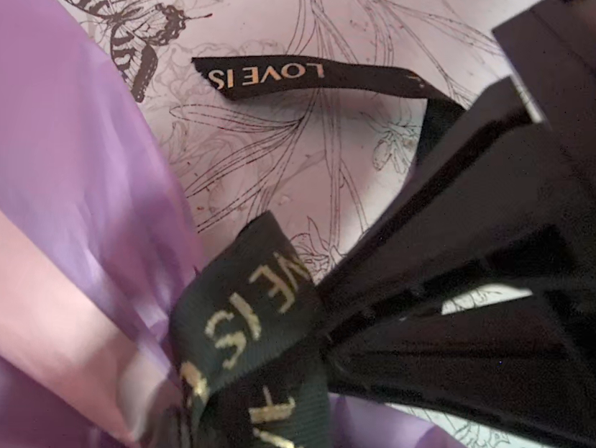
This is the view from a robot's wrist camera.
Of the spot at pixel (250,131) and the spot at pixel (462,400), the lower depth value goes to the spot at pixel (462,400).
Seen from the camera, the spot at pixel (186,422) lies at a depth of 8.8 centimeters.
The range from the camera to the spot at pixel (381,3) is 28.2 centimeters.
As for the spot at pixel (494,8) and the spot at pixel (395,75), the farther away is the spot at pixel (494,8).
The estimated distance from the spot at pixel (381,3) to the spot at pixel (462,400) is 22.2 centimeters.
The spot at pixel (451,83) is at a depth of 27.3 centimeters.
